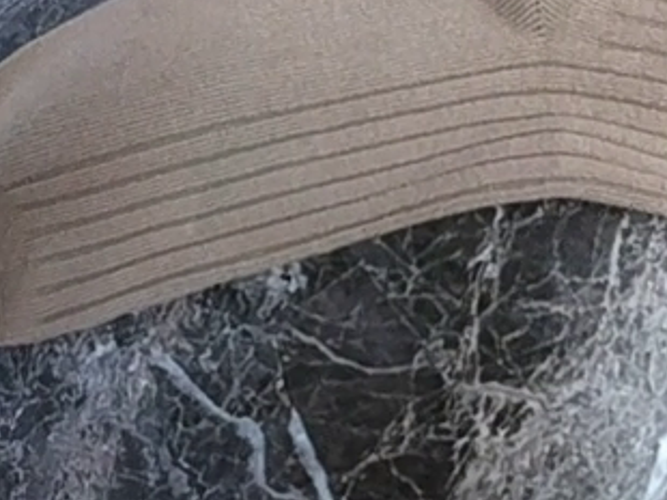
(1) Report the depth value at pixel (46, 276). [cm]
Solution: approximately 16.0 cm
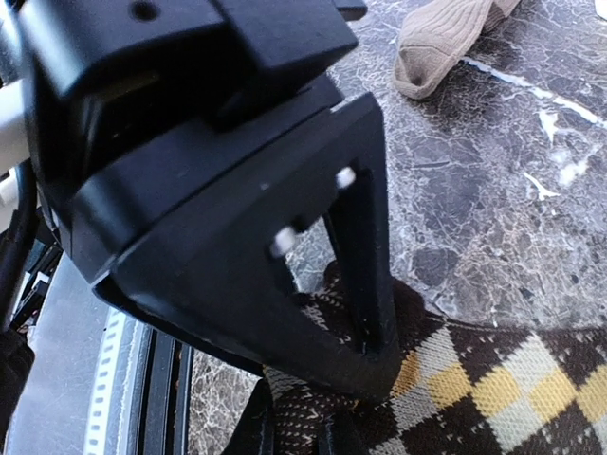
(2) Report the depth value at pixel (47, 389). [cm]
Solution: approximately 26.9 cm
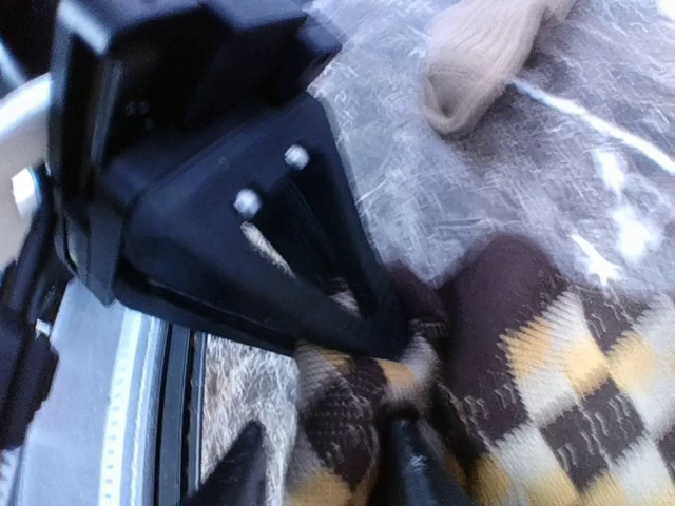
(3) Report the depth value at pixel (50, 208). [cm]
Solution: approximately 7.0 cm
